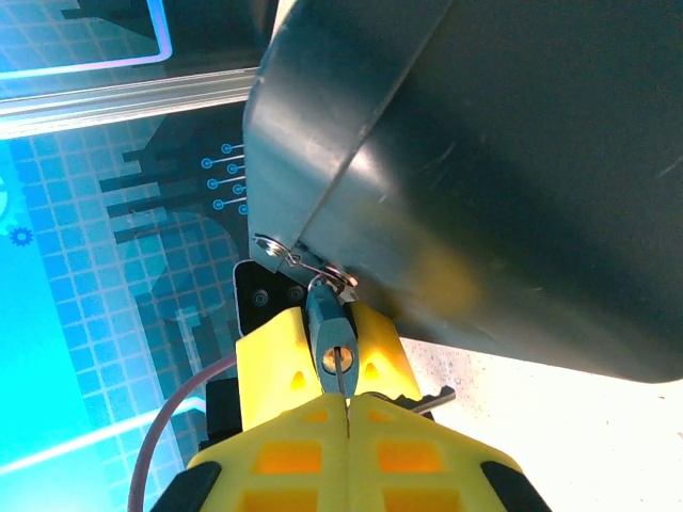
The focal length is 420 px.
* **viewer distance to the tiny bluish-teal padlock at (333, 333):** 107 millimetres
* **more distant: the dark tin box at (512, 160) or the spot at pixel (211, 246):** the spot at pixel (211, 246)
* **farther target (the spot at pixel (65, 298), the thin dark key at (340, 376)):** the spot at pixel (65, 298)
